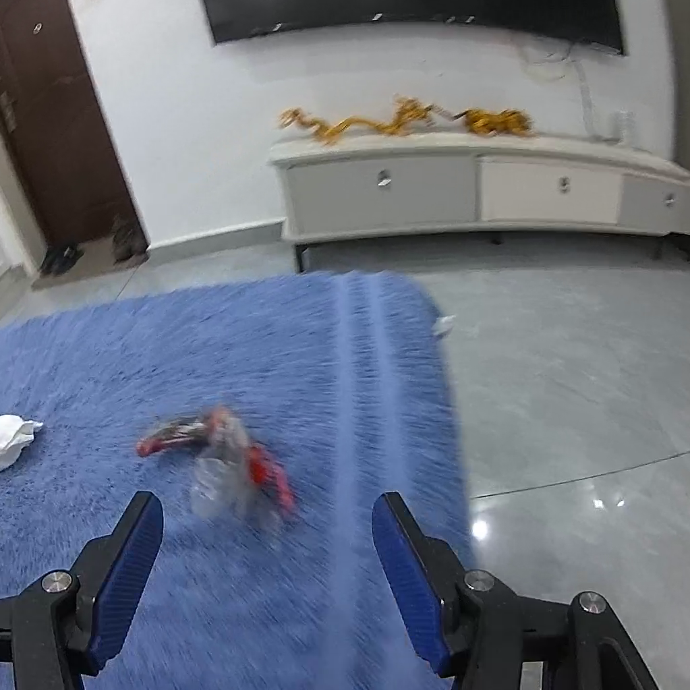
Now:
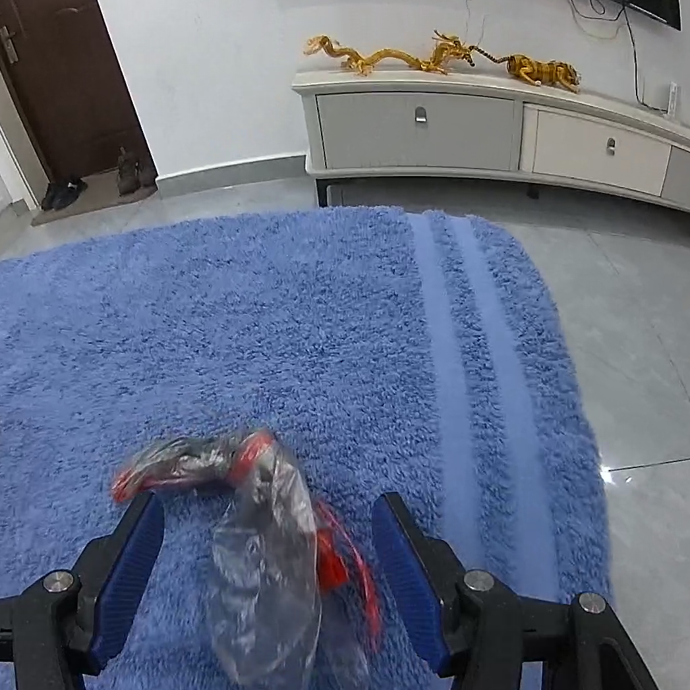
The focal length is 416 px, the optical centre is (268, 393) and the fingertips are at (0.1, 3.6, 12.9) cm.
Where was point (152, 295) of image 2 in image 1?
[156, 341]
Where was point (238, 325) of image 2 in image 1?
[215, 357]
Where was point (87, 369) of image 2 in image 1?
[114, 390]
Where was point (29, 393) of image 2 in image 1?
[71, 409]
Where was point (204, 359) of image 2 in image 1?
[194, 378]
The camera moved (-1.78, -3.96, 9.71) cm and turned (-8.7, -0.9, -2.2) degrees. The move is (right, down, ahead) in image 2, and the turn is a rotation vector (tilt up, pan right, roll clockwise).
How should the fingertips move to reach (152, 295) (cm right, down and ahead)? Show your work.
Match in image 1: (156, 341)
Lens distortion: too large to triangulate
Depth ≈ 22.1 cm
Right of the camera ≈ -6.4 cm
Down from the camera ≈ -5.5 cm
Offset = (right, down, depth) - fingertips = (-6.4, -5.5, 22.1) - (0.1, 3.6, 12.9) = (-6.5, -9.1, 9.2) cm
Is that point where the fingertips would close? no
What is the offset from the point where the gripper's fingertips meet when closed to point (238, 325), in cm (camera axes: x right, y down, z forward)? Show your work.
Match in image 1: (215, 357)
Lens distortion: small
Without the rotation = (215, 357) rotated by (8.7, 0.9, 2.2) degrees = (223, 290)
Parallax in y = 290 - 325 = -35 px
Pixels from centre = 290 - 393 = -103 px
Depth = (focal length × move down - pixels from centre × move ahead) / parallax = (416 × (-3.96) - (-103) × 9.71) / (-35) = (-1647.36 - (-1000.13)) / (-35) = -647.23 / (-35) = 18.5 cm
Right of the camera = (x - centre x) × depth / focal length = (238 - 268) × 18.5 / 416 = -1.3 cm
Down from the camera = (y - centre y) × depth / focal length = (325 - 393) × 18.5 / 416 = -3.0 cm
Offset = (right, down, depth) - fingertips = (-1.3, -3.0, 18.5) - (0.1, 3.6, 12.9) = (-1.4, -6.6, 5.6) cm
Is that point where the fingertips would close? no
